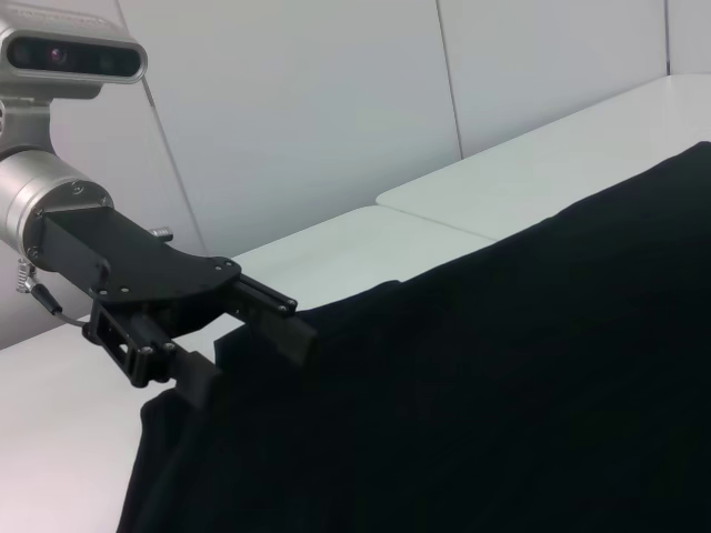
In camera coordinates, the surface at <108, 455> has a depth of 471 mm.
The camera is separated from the surface at <351, 441> by 417 mm.
The estimated distance from the surface at <298, 66> to the surface at <256, 50> is 56 mm.
In camera coordinates, the surface at <471, 401> has a depth of 426 mm.
Seen from the camera, the surface at <256, 50> lies at a depth of 791 mm.
In this image, the depth of the surface at <638, 93> is roughly 1009 mm.
From where the picture was taken, the surface at <298, 66> is about 821 mm away.
